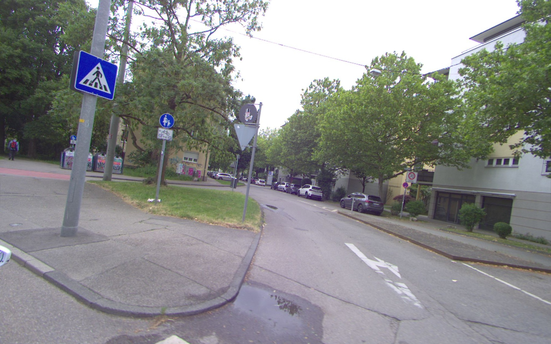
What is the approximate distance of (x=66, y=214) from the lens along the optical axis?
668 cm

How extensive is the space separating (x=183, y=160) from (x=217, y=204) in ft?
86.7

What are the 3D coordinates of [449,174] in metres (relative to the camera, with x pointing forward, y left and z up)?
(25.55, -15.59, 0.47)

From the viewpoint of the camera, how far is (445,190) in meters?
25.5

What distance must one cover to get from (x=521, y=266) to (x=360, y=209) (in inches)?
569

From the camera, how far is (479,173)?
74.8 feet

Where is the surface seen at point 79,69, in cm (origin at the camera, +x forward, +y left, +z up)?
(446, 311, 167)

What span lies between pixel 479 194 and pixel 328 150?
12.4 m

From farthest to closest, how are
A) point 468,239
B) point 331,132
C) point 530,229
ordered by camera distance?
1. point 331,132
2. point 530,229
3. point 468,239

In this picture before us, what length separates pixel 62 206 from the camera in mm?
7575

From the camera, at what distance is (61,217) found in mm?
6295

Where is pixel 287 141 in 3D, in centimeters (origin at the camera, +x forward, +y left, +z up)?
(3710, -141, 487)

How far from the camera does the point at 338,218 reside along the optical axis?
1546cm

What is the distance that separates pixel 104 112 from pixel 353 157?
22370 millimetres

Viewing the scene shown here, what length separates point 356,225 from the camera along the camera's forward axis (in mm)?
13382

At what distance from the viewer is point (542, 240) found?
1788cm

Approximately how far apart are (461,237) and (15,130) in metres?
50.2

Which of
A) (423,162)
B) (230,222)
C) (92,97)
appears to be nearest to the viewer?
(92,97)

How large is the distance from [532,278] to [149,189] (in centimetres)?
1340

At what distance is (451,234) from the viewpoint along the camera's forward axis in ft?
53.6

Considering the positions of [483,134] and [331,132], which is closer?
[483,134]

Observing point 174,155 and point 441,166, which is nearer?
point 441,166

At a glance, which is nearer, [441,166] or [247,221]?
[247,221]
